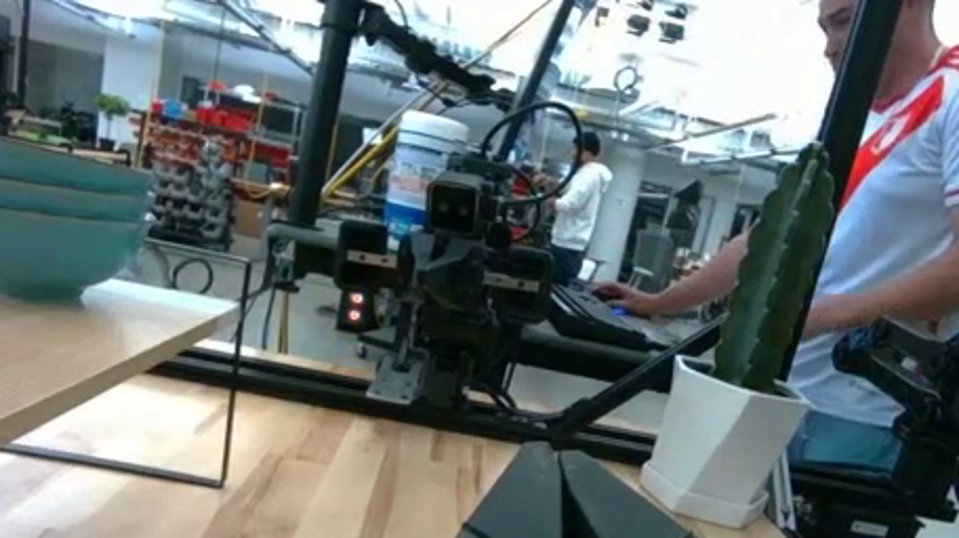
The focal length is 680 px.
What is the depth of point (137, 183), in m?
0.42
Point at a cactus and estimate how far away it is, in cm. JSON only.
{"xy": [787, 240], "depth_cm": 66.9}
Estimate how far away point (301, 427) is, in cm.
75.3
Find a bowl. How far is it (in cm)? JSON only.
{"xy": [41, 255], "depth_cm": 38.7}
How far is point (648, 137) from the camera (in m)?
4.89
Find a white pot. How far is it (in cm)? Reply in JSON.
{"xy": [728, 429], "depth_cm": 73.2}
